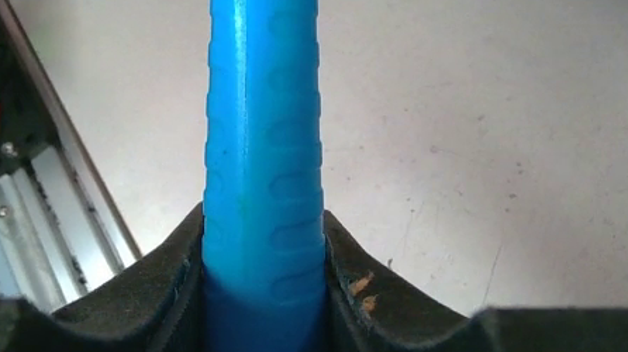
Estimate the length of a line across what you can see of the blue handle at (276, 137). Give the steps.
Real size ~ 1.9 cm
Endpoints: (207, 137), (318, 137)
Apparent size = 318 - 207 = 111 px
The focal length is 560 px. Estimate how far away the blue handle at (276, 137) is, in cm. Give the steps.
Distance from the camera = focal length * real size / apparent size = 560 * 1.9 / 111 = 9.6 cm
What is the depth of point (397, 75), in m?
0.38
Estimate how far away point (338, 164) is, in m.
0.37
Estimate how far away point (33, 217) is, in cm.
42.5
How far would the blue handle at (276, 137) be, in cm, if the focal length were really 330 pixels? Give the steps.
Distance from the camera = focal length * real size / apparent size = 330 * 1.9 / 111 = 5.6 cm
